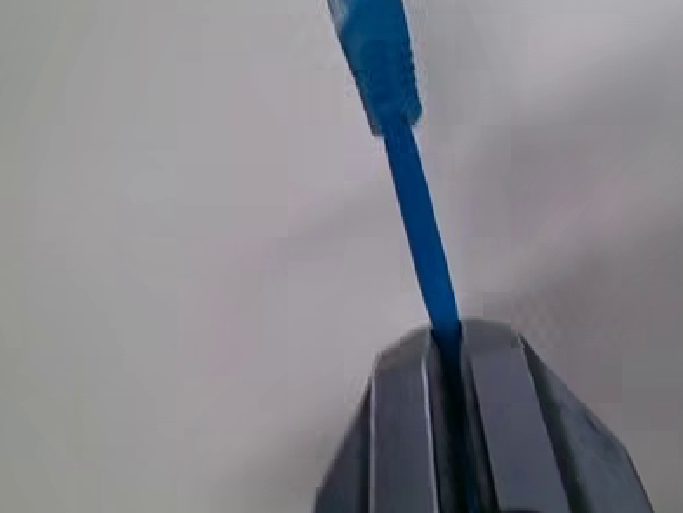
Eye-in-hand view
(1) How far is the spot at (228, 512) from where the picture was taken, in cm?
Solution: Roughly 12.8 cm.
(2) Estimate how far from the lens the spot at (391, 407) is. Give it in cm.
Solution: Roughly 7.6 cm.
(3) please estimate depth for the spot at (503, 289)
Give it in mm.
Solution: Roughly 125 mm.
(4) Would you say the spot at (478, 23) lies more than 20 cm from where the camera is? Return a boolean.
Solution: False
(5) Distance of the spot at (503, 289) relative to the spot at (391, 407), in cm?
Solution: Roughly 5.6 cm.
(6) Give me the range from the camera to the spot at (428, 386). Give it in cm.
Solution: Roughly 7.8 cm.
